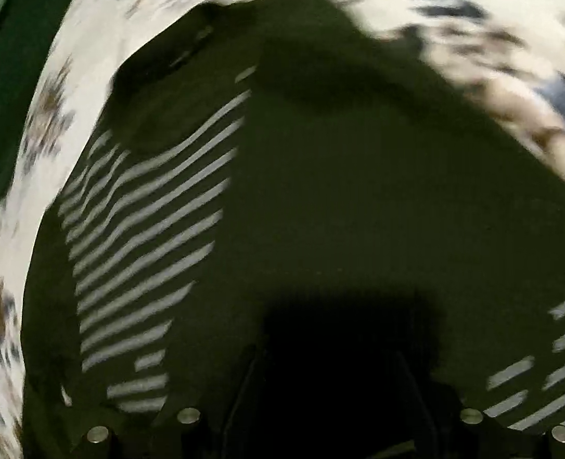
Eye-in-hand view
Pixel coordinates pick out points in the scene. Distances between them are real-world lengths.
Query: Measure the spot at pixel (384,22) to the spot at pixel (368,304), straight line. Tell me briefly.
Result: Approximately 20.0 centimetres.
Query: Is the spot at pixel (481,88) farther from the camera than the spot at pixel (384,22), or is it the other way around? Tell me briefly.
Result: the spot at pixel (384,22)
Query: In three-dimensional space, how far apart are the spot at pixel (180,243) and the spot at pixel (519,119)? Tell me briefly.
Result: They're about 24.5 centimetres apart.
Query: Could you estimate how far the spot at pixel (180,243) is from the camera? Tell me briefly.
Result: Roughly 23.2 centimetres.
